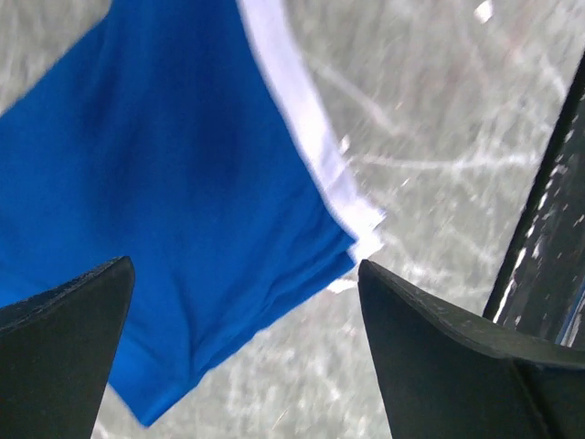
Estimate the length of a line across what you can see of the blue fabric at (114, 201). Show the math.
True span: about 18.1 cm
Edges: (29, 91), (232, 353)
Span in pixels = sqrt((232 - 29)^2 + (353 - 91)^2) = 331 px
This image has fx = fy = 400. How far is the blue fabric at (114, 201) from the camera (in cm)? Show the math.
Distance from the camera = focal length * true span / span in pixels = 400 * 18.1 / 331 = 21.9 cm
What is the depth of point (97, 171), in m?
0.197
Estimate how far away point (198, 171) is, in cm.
20.4
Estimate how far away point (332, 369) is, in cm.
26.9
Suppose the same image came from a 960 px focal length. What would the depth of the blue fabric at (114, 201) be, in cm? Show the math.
Distance from the camera = focal length * true span / span in pixels = 960 * 18.1 / 331 = 52.5 cm
